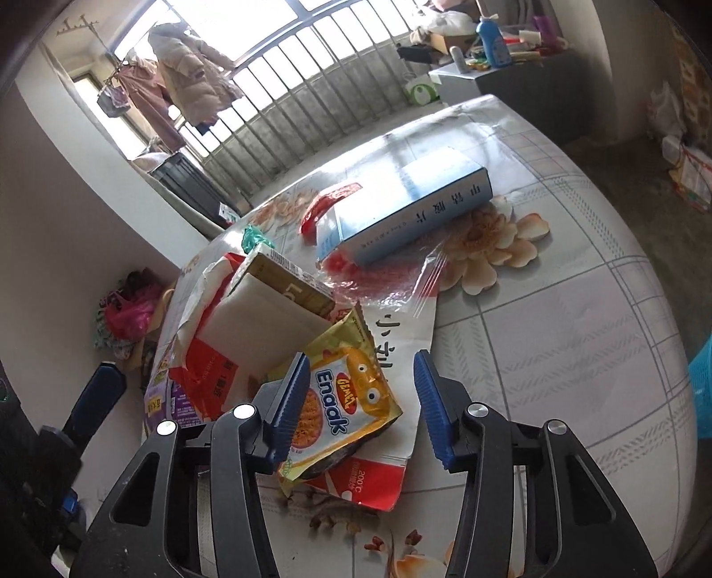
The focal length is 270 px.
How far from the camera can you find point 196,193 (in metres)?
1.316

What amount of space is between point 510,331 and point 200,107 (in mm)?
1854

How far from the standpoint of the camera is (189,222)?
1.171 meters

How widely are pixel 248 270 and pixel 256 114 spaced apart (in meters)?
2.208

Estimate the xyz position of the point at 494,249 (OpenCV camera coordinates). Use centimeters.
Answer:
(9.2, -3.1, 17.6)

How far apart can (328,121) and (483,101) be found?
76.39 inches

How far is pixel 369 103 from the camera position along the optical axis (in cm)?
174.4

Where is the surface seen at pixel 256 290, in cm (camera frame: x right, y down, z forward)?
(-7.3, -0.2, 17.4)

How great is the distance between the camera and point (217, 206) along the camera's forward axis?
56.24 inches

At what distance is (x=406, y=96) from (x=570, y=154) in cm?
147.1

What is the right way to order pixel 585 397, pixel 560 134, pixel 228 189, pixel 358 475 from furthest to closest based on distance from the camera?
pixel 228 189
pixel 560 134
pixel 358 475
pixel 585 397

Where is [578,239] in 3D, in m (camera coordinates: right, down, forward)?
(0.149, -0.038, 0.144)

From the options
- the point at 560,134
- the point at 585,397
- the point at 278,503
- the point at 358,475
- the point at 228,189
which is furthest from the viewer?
the point at 228,189

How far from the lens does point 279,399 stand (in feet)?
0.282

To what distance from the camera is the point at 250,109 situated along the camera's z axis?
64.65 inches

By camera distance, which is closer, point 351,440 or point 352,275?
point 351,440

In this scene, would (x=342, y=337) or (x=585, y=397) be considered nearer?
(x=585, y=397)

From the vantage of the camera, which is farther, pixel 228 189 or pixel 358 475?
pixel 228 189

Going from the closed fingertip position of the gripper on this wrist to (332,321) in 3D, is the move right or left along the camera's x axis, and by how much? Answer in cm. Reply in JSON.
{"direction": "left", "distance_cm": 2.5}

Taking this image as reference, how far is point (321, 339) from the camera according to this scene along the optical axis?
0.579 feet

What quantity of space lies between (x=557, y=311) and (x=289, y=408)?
15.1 centimetres

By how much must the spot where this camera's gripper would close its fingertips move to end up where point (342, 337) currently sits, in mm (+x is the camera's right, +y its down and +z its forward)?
(-15, -8, 41)

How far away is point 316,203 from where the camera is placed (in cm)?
29.7

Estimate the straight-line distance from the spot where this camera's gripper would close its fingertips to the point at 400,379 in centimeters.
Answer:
3.9

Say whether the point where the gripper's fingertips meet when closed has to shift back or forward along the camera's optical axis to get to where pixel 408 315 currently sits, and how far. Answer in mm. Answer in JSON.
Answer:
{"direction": "forward", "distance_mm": 56}

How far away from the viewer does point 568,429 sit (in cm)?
5.8

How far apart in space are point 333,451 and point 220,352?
113mm
